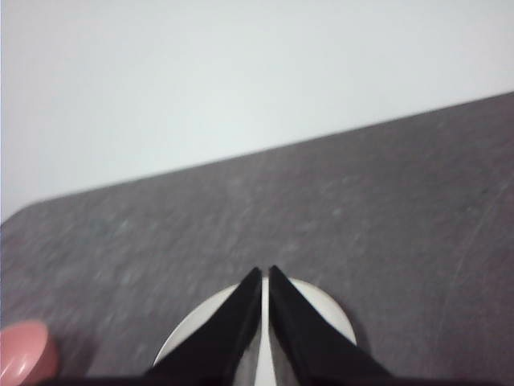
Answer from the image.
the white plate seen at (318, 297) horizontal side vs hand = right
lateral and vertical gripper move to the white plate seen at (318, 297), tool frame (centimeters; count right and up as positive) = (5.7, -16.7)
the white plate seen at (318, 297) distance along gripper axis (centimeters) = 20.7
